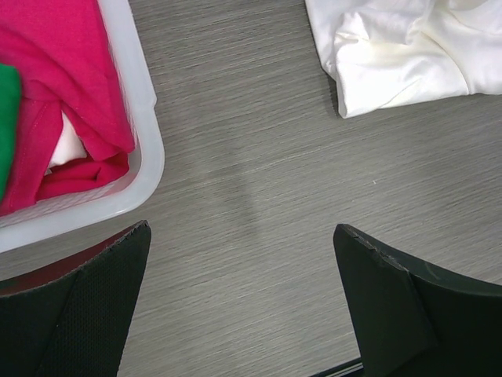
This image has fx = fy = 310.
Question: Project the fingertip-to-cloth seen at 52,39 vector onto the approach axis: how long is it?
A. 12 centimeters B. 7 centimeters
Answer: A.

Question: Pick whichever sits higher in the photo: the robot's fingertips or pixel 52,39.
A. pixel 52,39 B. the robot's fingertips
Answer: A.

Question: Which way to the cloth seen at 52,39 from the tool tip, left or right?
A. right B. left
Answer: B.

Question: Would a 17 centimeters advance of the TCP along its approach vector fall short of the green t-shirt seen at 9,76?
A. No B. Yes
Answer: A.

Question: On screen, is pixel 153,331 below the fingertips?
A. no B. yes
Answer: B.

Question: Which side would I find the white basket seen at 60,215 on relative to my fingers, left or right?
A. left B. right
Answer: A.

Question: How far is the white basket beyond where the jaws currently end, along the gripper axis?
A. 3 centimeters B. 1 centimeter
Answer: A.

